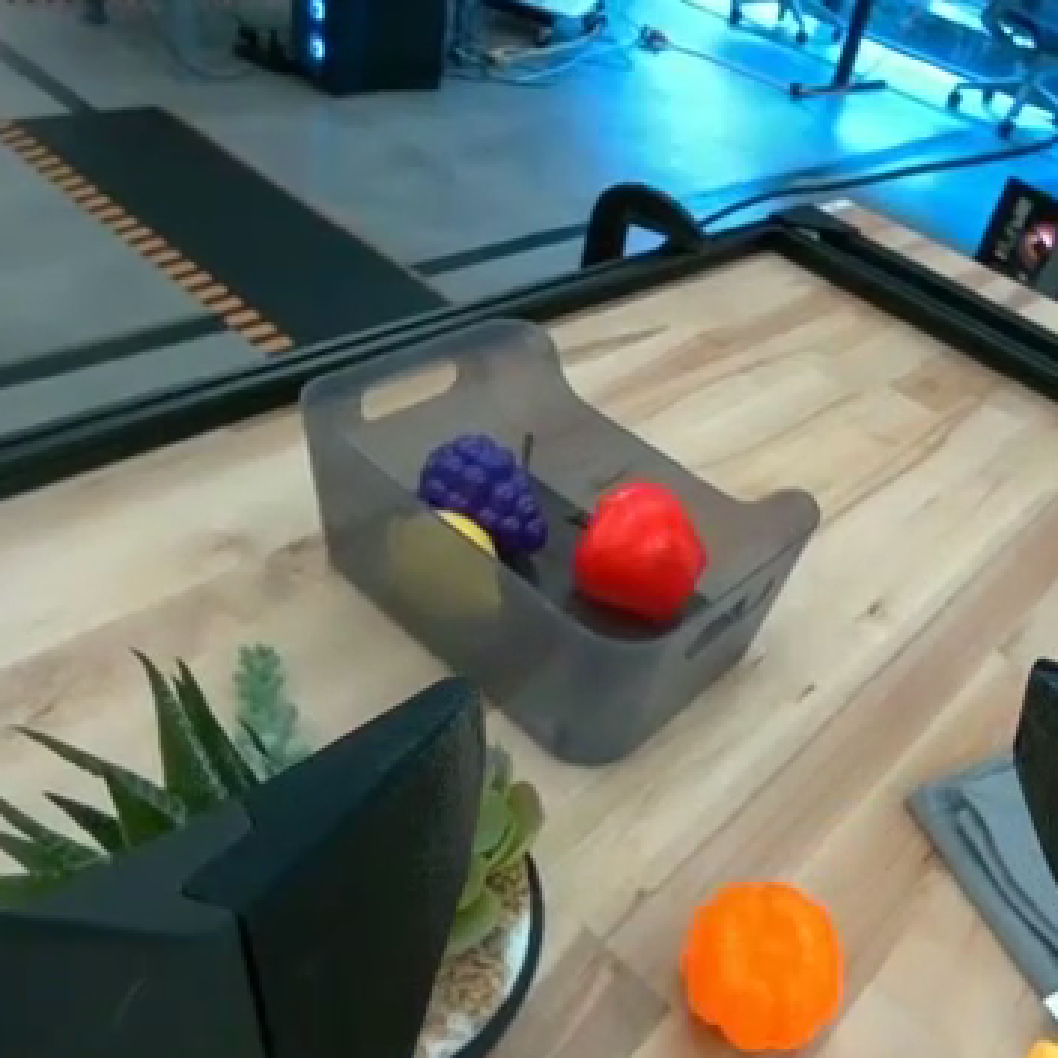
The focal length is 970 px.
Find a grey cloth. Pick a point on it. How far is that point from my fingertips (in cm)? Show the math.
Where the fingertips would meet: at (746, 714), depth ≈ 11.0 cm
Grey cloth: at (967, 806), depth ≈ 39.4 cm
Ahead = object depth − fingertip depth = 39.4 − 11.0 = 28.4 cm
Right of the fingertips ≈ 11.7 cm
Down from the fingertips ≈ 8.7 cm
Straight-line distance = √(ahead² + right² + down²) = √(28.4² + 11.7² + 8.7²) = 31.9 cm
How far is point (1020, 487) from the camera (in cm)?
61.7
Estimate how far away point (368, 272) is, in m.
2.54
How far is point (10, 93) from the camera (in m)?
2.93
